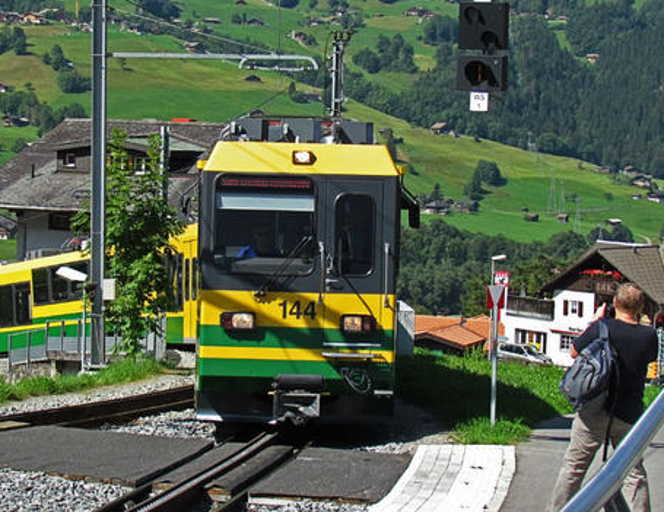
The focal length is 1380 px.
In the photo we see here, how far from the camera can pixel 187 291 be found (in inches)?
1128

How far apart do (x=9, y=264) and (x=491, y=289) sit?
20.0 metres

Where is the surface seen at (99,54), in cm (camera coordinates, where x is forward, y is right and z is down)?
(2379, -402, -349)

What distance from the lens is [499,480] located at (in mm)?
11823

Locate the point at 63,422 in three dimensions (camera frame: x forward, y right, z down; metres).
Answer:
(15.97, -3.14, 1.95)

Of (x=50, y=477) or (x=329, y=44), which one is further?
(x=329, y=44)

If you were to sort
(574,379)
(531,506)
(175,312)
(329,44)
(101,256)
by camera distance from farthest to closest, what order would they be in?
(329,44) → (175,312) → (101,256) → (531,506) → (574,379)

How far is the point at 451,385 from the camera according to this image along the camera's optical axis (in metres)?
20.0

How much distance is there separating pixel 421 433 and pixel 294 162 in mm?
3396

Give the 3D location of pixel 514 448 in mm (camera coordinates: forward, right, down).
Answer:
(13835, 1814, 1920)

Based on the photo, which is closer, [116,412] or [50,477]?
[50,477]

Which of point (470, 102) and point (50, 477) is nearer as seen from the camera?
point (50, 477)

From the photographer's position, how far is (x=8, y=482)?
11204 millimetres

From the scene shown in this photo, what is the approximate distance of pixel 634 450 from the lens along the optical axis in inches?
116

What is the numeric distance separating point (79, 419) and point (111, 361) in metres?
9.50

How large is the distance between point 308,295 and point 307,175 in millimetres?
1274

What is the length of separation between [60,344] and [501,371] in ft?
35.3

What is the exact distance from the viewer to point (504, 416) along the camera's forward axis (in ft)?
54.4

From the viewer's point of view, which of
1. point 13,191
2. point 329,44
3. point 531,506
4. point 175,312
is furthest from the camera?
point 13,191

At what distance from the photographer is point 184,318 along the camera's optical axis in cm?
2912

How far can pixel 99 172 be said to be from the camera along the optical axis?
23.8 meters

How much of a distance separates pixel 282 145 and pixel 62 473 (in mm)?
4756

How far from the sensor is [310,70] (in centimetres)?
3017
